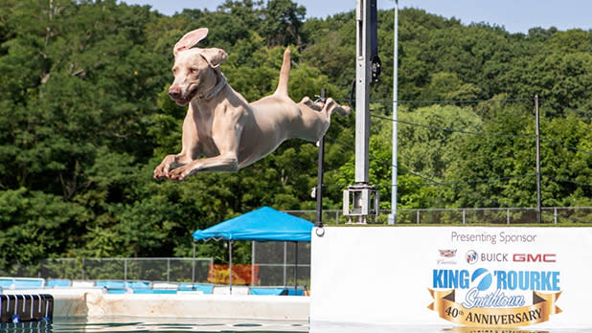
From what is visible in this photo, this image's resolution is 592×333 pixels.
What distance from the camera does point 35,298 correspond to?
25.2 m

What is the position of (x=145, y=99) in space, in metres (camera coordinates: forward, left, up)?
(60.72, 9.77, 4.37)

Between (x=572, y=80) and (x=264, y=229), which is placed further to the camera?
(x=572, y=80)

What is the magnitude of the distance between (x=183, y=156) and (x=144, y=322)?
15688 millimetres

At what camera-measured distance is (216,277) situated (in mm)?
48812

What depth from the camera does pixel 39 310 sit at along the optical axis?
25.3m

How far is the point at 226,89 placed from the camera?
10.6 meters

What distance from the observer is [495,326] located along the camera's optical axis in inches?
684

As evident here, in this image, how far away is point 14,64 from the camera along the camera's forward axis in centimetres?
5428

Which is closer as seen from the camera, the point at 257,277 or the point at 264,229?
the point at 264,229

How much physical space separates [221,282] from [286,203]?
27.6 ft

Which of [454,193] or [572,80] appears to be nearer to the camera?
[454,193]

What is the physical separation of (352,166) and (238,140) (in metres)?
45.4

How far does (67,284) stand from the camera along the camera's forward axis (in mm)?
39406

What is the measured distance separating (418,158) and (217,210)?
24.5 metres

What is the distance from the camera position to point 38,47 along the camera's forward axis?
56594 millimetres

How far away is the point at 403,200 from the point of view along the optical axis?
200 feet

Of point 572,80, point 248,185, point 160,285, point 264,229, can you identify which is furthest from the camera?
point 572,80

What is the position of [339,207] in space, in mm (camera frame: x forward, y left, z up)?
(58719, -2729, -2549)

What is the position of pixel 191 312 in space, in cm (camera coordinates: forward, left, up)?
(2653, 297, -413)

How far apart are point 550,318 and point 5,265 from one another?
37.8m

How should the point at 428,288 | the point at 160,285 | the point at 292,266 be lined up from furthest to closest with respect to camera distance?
1. the point at 292,266
2. the point at 160,285
3. the point at 428,288

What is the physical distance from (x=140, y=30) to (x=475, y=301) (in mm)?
57620
